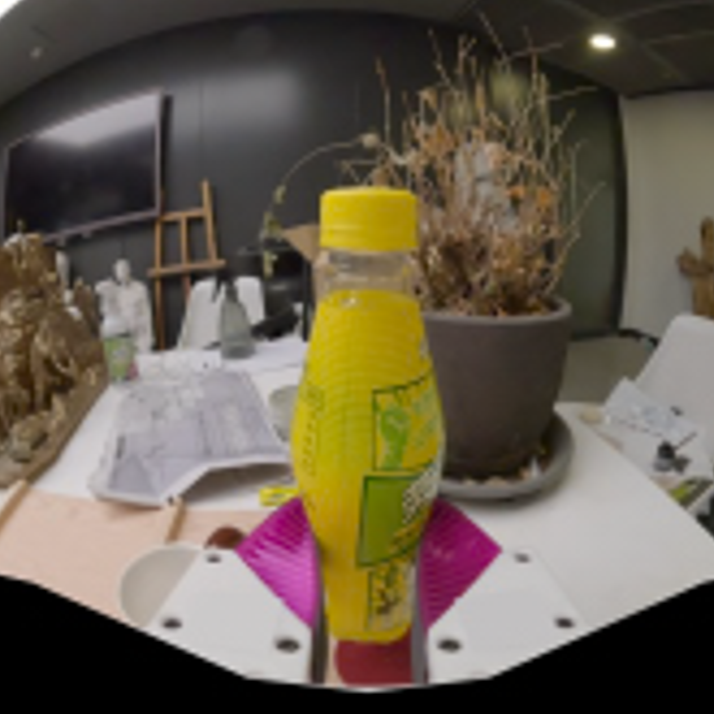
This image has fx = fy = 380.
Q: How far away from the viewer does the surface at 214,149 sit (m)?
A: 2.021 m
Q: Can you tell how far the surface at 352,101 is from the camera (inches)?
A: 82.7 in
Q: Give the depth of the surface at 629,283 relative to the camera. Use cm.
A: 314.5 cm
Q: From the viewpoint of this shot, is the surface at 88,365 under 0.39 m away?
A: No
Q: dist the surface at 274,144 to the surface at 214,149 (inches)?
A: 15.6 in
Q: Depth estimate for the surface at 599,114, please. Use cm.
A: 253.6 cm
